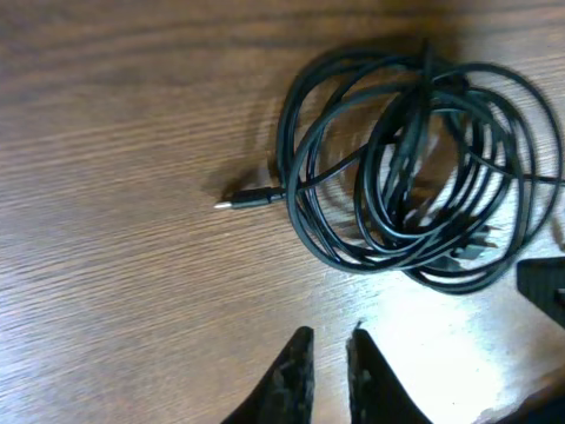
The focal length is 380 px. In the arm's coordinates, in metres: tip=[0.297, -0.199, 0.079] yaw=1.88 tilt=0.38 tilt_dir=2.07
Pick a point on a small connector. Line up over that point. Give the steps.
Small connector: pixel (254, 198)
Where the gripper would land: (267, 217)
Error right in the picture ≈ -0.006 m
Error up in the picture ≈ 0.011 m
Picture right, in the arm's axes = (cos(yaw), sin(yaw)) = (cos(1.88), sin(1.88)) = (-0.304, 0.953)
Picture up, in the arm's axes = (-sin(yaw), cos(yaw)) = (-0.953, -0.304)
Move = error right × picture right + error up × picture up = -0.006 × (-0.304, 0.953) + 0.011 × (-0.953, -0.304) = (-0.009, -0.009) m
Target = tip + move = (0.297, -0.199) + (-0.009, -0.009) = (0.288, -0.208) m
Length of the move = √((-0.009)² + (-0.009)²) = 0.013 m
Already lined up (within 0.02 m)? 0.013 < 0.02, so yes
